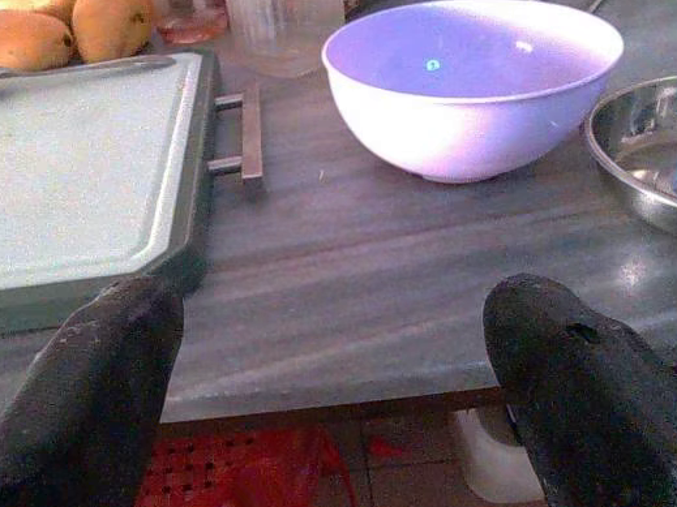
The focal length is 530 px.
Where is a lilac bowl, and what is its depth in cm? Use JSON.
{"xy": [522, 68], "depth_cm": 28.9}
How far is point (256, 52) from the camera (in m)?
0.41
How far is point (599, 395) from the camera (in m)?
0.07
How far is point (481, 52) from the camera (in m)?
0.30
